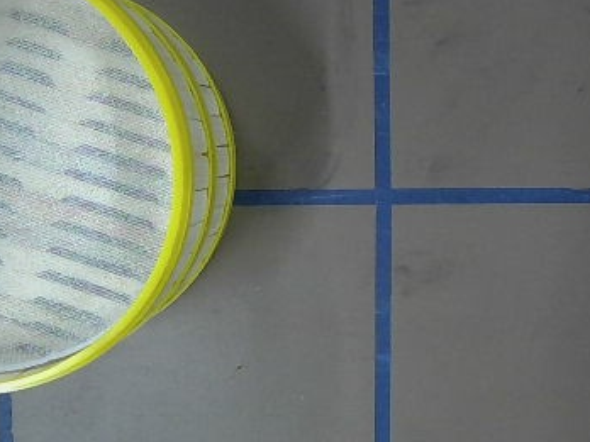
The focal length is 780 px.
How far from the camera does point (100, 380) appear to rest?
0.52m

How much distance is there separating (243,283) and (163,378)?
0.08 metres

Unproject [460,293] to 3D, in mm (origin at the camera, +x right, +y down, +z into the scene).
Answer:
(104, 46, 488)

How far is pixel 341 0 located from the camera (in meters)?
0.48

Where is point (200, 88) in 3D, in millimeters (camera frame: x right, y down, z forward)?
(-52, -74, 446)

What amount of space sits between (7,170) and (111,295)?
0.08m

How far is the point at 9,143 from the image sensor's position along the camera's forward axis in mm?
418

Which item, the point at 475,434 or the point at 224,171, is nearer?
the point at 224,171

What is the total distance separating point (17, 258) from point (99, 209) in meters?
0.05

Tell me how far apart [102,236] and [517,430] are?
0.28 metres

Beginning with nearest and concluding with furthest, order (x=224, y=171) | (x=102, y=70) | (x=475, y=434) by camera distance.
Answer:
(x=102, y=70), (x=224, y=171), (x=475, y=434)

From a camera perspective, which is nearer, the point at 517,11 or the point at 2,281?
the point at 2,281

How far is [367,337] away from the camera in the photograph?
497 mm

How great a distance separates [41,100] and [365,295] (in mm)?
219

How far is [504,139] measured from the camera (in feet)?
1.56

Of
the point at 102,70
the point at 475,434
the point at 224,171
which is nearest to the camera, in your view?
the point at 102,70

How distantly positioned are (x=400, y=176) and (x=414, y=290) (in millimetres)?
73

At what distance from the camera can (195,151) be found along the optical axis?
39.8cm

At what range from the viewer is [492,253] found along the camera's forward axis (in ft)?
1.59

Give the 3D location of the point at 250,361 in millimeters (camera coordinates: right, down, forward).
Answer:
(-28, 90, 507)

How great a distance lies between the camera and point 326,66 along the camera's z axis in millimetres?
484

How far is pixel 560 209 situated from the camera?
1.564 feet

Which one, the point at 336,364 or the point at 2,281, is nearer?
the point at 2,281
